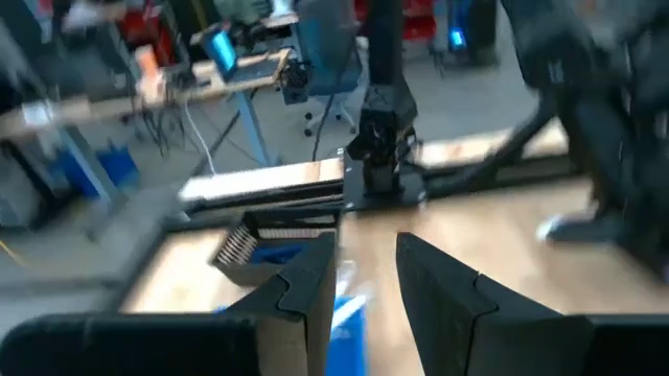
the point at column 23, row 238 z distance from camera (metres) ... 2.31
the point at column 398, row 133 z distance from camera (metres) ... 0.45
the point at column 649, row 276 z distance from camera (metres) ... 0.34
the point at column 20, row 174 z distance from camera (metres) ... 2.31
